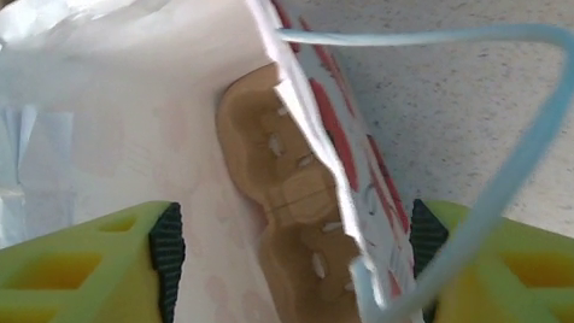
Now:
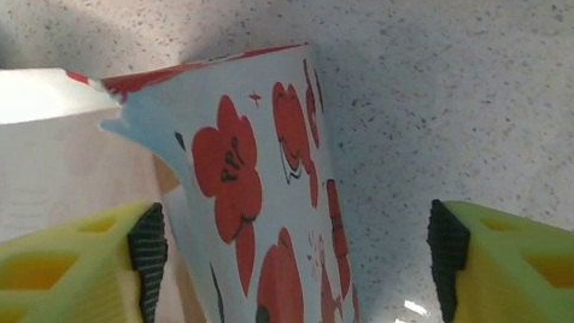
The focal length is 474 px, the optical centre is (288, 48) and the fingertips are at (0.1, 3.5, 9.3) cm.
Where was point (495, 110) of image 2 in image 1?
[491, 60]
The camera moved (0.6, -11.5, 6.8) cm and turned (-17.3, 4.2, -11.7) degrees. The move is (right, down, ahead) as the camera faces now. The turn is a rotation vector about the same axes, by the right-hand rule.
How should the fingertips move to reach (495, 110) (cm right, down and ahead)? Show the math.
Same point in image 1: (491, 60)
Lens distortion: small
Corrected for the turn = (491, 60) rotated by (17.3, -4.2, 11.7) degrees = (464, -46)
Shift in y = -46 - 110 = -156 px
Pixels from centre = -46 - 48 = -94 px
Depth = (focal length × move down - pixels from centre × move ahead) / shift = (474 × (-11.5) - (-94) × 6.8) / (-156) = (-5451 - (-639.2)) / (-156) = -4811.8 / (-156) = 30.8 cm
Right of the camera = (x - centre x) × depth / focal length = (495 - 288) × 30.8 / 474 = 13.5 cm
Down from the camera = (y - centre y) × depth / focal length = (110 - 48) × 30.8 / 474 = 4.0 cm
Offset = (right, down, depth) - fingertips = (13.5, 4.0, 30.8) - (0.1, 3.5, 9.3) = (13.4, 0.5, 21.5) cm
Between the fingers? no
